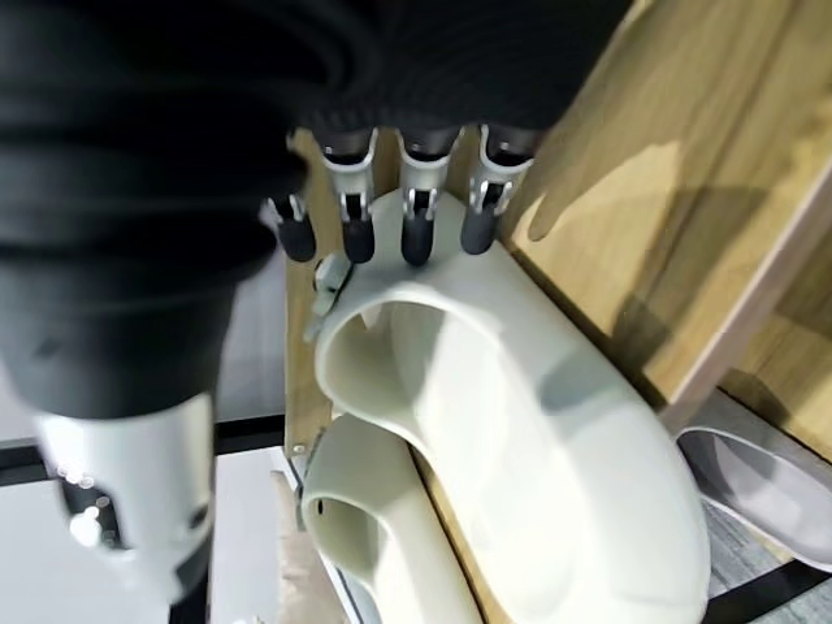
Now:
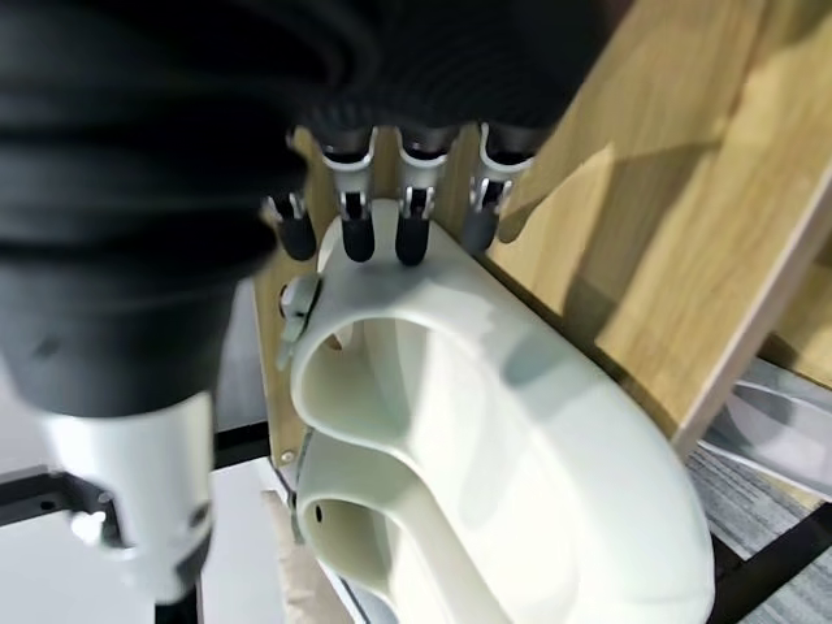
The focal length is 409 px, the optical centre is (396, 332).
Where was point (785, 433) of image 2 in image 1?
[766, 488]
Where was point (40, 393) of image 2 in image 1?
on the gripper
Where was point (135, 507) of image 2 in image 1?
on the gripper
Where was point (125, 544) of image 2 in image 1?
on the gripper
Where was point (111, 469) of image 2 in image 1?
on the gripper
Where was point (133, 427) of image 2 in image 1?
on the gripper
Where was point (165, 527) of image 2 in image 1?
on the gripper
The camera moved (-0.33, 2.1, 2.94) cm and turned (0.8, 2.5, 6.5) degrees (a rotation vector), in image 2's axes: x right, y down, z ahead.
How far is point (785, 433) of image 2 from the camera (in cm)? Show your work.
Match in image 1: (766, 488)
Lens distortion: small
Without the rotation = (766, 488) rotated by (-0.8, -2.5, -6.5) degrees = (751, 448)
Parallax in x = 751 - 785 = -34 px
Pixels from centre = 751 - 396 = 355 px
Depth = (focal length * move right - pixels from centre * move ahead) / parallax = (409 * (-0.33) - 355 * 2.94) / (-34) = (-134.97 - 1043.7) / (-34) = -1178.67 / (-34) = 34.7 cm
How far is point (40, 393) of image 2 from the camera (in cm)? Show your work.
Match in image 1: it moves with the camera, so can't triangulate
Depth ≈ 5.8 cm
